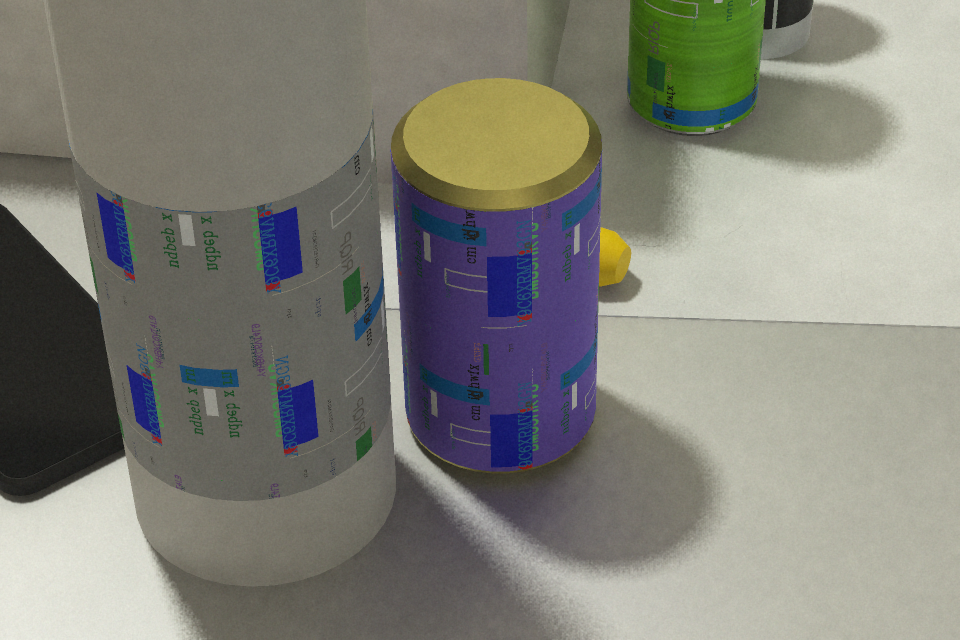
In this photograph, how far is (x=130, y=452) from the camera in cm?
68.6

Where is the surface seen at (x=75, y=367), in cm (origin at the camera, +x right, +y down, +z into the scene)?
(-14.3, 1.7, 76.2)

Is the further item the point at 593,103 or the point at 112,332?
the point at 593,103

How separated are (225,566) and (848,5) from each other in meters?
0.406

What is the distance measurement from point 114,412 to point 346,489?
0.349 feet

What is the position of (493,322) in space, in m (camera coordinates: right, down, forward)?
(0.004, 0.001, 0.680)

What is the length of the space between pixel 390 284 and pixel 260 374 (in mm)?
175

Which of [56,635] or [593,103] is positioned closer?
[56,635]

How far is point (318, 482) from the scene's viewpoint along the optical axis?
0.672 meters

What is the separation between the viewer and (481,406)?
706 millimetres

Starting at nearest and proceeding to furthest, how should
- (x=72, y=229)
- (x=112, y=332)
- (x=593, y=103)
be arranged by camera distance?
(x=112, y=332), (x=72, y=229), (x=593, y=103)

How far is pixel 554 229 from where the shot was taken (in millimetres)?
661

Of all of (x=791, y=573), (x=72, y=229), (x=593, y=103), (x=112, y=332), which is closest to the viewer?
(x=112, y=332)

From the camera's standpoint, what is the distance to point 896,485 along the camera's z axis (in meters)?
0.724

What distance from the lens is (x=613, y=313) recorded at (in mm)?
790

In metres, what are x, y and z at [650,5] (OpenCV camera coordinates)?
(0.066, -0.121, 0.833)

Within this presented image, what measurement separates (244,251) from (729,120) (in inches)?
12.36

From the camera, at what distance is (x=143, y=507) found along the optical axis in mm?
699

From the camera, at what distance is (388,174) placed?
846mm

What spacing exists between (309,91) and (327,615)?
188mm

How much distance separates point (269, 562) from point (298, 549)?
1.0cm

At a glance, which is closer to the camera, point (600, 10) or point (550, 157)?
point (550, 157)

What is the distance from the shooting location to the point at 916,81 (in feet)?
2.933
